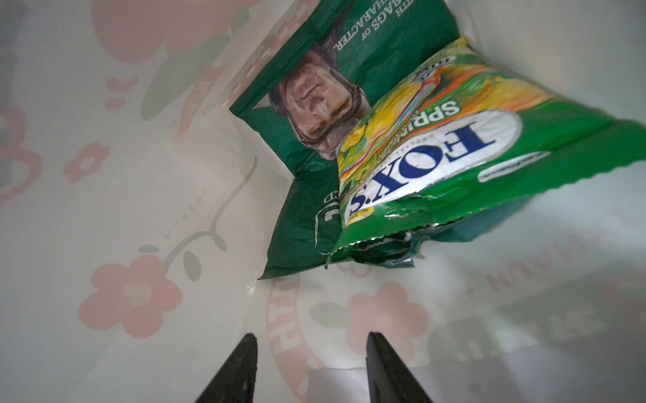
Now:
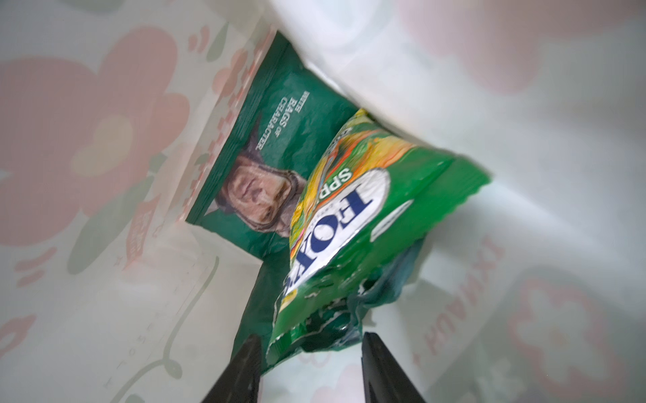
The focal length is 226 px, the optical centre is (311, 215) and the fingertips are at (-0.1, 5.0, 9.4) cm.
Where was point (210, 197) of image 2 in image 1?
[262, 90]
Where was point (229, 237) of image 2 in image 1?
[270, 141]
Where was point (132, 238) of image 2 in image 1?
[187, 105]
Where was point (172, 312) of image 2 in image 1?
[217, 194]
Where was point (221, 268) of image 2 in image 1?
[258, 170]
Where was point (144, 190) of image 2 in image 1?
[217, 51]
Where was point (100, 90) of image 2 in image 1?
out of view
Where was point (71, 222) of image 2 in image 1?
[154, 54]
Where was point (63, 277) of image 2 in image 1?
[135, 117]
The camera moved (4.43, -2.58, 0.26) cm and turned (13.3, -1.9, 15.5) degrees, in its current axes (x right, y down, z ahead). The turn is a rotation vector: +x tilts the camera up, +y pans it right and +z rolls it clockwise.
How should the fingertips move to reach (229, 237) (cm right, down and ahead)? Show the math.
In image 1: (270, 141)
Lens distortion: small
With the camera's turn undone = (270, 141) rotated by (-13.3, 1.9, -15.5) degrees = (269, 207)
Shift in x = 269 - 229 = 40 px
Pixels from centre = 269 - 311 = -42 px
Depth = (focal length * move right - pixels from centre * move ahead) / shift = (226 * 4.43 - (-42) * 0.26) / 40 = (1001.18 - (-10.92)) / 40 = 1012.1 / 40 = 25.3 cm
Right of the camera ≈ -9.2 cm
Down from the camera ≈ 2.2 cm
Offset = (right, down, depth) - fingertips = (-9.2, 2.2, 25.3) - (-0.1, 5.0, 9.4) = (-9.1, -2.8, 15.9) cm
Between the fingers? no
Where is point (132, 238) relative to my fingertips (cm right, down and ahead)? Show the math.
In image 1: (187, 105)
Lens distortion: small
With the camera's turn undone = (187, 105) rotated by (-13.3, 1.9, -15.5) degrees = (188, 197)
Shift in x = 188 - 132 = 56 px
Pixels from centre = 188 - 311 = -123 px
Depth = (focal length * move right - pixels from centre * move ahead) / shift = (226 * 4.43 - (-123) * 0.26) / 56 = (1001.18 - (-31.98)) / 56 = 1033.16 / 56 = 18.4 cm
Right of the camera ≈ -14.6 cm
Down from the camera ≈ 1.7 cm
Offset = (right, down, depth) - fingertips = (-14.6, 1.7, 18.4) - (-0.1, 5.0, 9.4) = (-14.5, -3.3, 9.0) cm
Between the fingers? no
